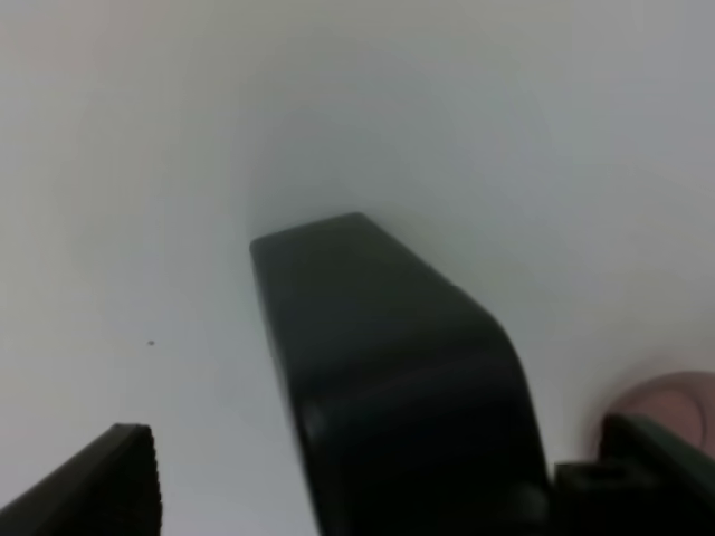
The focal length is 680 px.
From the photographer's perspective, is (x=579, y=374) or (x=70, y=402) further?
(x=579, y=374)

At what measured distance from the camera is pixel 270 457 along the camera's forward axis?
0.200m

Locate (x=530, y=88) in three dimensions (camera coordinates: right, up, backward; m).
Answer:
(0.047, 0.052, -0.194)

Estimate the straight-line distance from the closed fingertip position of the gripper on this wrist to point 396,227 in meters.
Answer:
0.082

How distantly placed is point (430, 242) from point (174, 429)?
89mm

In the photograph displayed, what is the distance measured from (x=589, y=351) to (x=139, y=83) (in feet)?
0.518

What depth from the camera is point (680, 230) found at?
22.1 cm

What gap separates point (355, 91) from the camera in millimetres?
180

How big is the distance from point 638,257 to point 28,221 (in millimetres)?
178

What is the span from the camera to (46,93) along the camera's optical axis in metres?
0.160

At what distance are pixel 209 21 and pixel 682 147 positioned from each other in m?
0.146

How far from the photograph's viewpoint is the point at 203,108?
17.1cm

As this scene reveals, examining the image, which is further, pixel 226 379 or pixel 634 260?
pixel 634 260

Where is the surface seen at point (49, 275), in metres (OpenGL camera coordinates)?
(-0.078, -0.001, -0.170)

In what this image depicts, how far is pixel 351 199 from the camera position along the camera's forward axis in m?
0.187

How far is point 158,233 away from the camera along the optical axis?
17.5cm

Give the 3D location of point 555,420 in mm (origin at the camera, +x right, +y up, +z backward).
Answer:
(64, -50, -226)

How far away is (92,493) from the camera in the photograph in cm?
9.1

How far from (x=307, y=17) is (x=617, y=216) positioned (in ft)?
0.368

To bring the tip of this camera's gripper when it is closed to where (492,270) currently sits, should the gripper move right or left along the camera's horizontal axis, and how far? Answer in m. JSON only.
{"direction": "right", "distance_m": 0.036}

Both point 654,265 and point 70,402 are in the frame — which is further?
point 654,265

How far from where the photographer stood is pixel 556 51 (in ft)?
0.635

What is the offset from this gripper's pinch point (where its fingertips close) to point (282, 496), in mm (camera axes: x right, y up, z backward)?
(-28, -38, -81)

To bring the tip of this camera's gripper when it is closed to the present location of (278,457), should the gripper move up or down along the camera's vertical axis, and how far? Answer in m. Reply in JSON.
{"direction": "down", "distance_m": 0.025}
